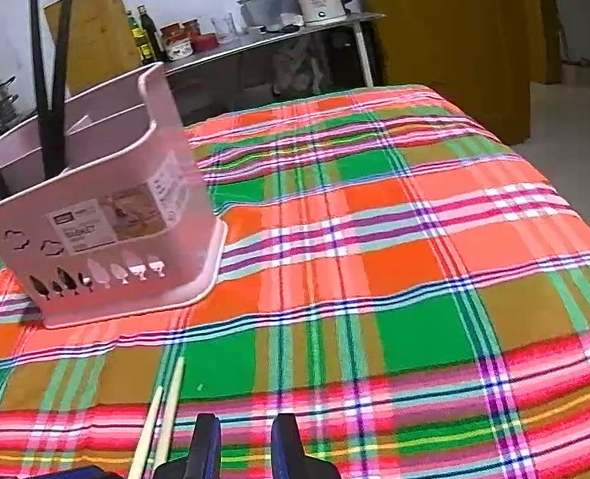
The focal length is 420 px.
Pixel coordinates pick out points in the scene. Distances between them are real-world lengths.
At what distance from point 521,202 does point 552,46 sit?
3247 mm

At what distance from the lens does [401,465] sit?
0.15 m

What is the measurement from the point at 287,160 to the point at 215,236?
0.12 m

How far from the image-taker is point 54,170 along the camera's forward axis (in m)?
0.24

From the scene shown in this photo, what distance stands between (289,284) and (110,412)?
0.13 meters

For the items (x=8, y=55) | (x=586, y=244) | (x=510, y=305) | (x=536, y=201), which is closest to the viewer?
(x=510, y=305)

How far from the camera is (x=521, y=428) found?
0.15 meters

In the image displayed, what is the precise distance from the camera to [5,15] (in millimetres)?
1257

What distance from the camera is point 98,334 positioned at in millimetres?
258

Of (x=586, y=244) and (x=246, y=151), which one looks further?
(x=246, y=151)

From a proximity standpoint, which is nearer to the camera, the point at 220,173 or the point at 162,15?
the point at 220,173

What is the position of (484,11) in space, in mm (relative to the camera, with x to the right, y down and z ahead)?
(835, -1024, 1518)

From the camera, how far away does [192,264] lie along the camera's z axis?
0.858 feet

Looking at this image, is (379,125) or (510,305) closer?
(510,305)

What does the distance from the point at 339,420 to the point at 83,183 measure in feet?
0.60

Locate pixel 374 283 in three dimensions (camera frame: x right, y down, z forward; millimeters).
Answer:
(45, 24, 236)

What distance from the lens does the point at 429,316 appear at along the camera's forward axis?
0.673ft

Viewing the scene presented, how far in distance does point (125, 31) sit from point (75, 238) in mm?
1532

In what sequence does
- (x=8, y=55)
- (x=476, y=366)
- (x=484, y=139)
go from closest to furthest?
(x=476, y=366)
(x=484, y=139)
(x=8, y=55)

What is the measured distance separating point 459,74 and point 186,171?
5.581ft

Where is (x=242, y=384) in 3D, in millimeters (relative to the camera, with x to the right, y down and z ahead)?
(-26, 71, 199)

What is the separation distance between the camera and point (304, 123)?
0.48m

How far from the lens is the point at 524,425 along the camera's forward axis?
147 millimetres
